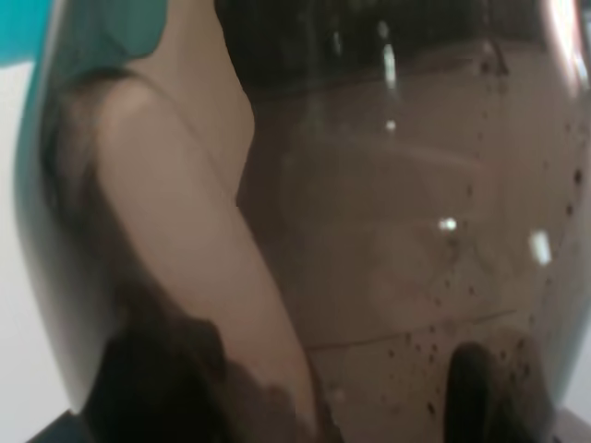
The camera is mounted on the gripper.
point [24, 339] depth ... 0.219m
